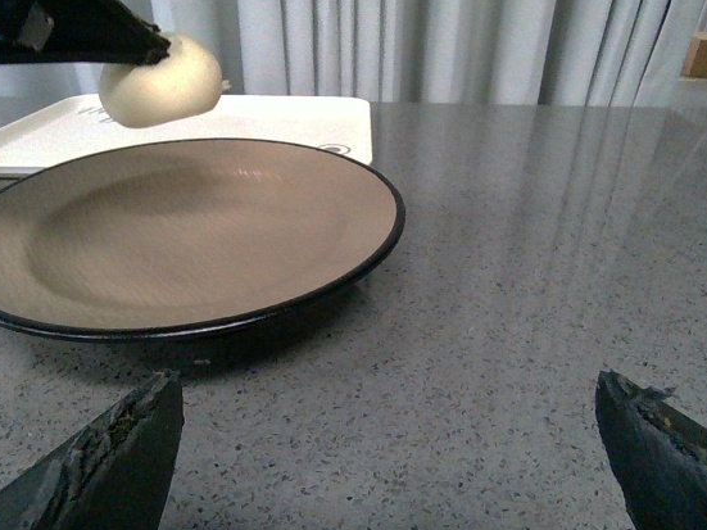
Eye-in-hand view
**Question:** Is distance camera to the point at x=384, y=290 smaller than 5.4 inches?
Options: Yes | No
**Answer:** No

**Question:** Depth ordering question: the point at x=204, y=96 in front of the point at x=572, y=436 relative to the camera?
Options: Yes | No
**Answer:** No

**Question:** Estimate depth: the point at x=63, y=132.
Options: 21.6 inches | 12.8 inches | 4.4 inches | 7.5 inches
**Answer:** 21.6 inches

